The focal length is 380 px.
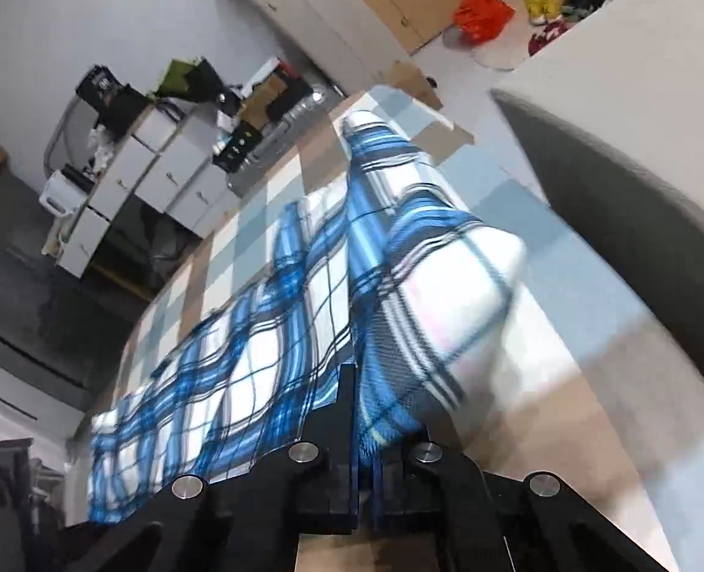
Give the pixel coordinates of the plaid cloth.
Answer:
(291,318)

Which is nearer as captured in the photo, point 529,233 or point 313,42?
point 529,233

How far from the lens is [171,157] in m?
1.217

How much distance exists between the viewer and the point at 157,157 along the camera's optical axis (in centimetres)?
120.8

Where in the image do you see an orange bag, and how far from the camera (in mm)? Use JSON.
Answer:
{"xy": [481, 13], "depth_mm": 1106}

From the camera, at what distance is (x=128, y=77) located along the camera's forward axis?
128.3cm

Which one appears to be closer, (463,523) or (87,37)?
(463,523)

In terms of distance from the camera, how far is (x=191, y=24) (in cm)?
122.3

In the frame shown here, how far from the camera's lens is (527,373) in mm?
160

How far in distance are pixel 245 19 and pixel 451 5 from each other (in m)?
0.935

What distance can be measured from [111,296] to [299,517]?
185.9cm

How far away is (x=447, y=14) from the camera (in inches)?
54.43

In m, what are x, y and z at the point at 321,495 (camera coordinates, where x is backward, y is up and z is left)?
(-0.075, -0.047, 0.007)

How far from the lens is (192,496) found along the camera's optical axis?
0.067 meters

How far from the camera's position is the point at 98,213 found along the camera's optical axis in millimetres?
1248

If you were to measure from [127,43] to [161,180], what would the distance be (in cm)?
71.1

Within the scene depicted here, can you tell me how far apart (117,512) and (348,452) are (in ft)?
1.031

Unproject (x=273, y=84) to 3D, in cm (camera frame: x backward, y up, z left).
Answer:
(-112.0, 67.0, 26.4)

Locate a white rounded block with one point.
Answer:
(689, 110)

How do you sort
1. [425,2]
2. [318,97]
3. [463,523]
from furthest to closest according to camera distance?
[425,2] → [318,97] → [463,523]
